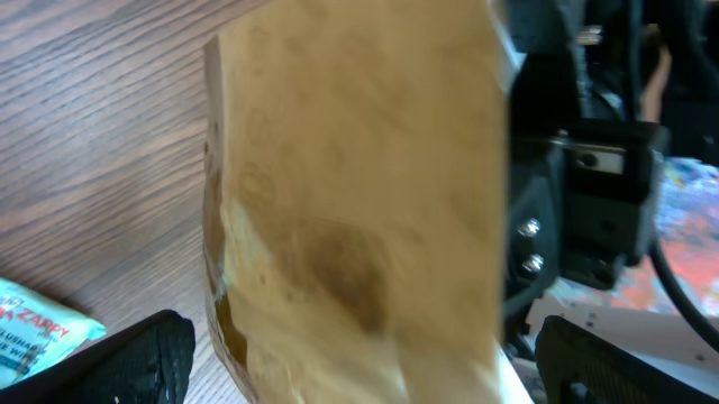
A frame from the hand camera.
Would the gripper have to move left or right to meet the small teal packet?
Left

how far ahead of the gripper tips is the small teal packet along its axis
4.3 inches

